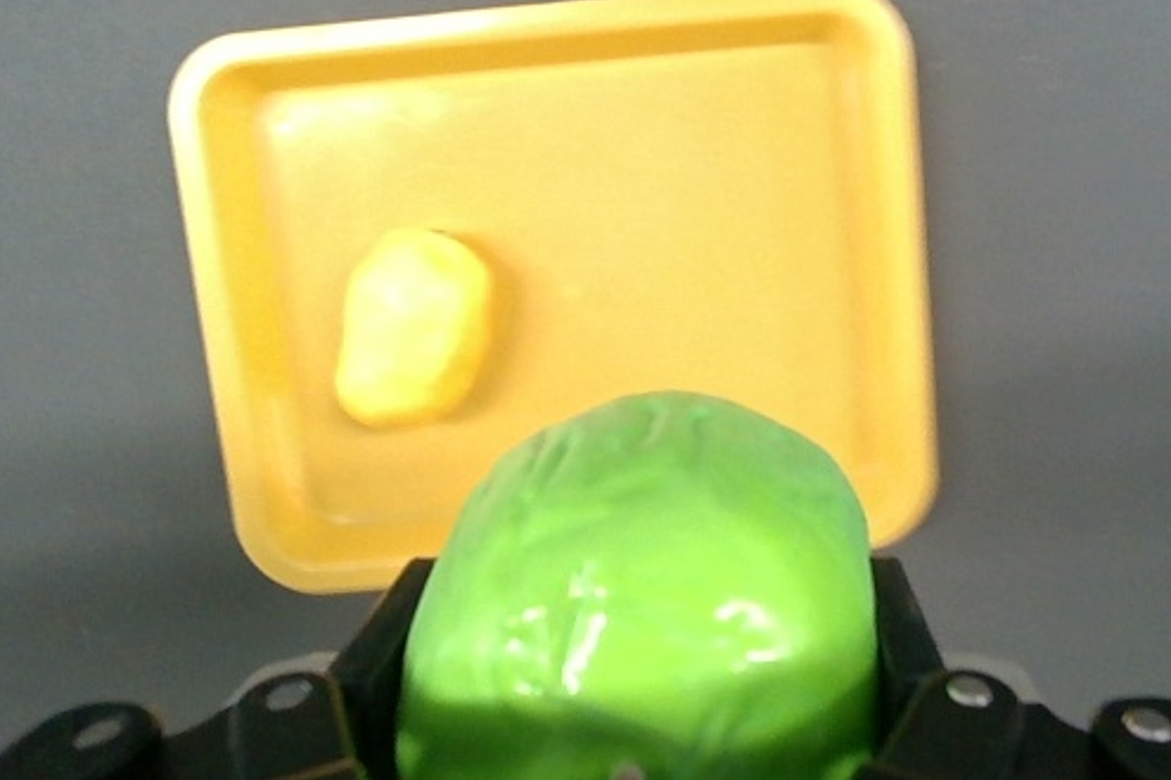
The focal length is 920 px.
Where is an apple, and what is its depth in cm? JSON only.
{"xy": [631, 627], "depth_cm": 11.1}
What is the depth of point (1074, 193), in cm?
43.9
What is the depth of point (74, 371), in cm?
44.4
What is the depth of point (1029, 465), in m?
0.46
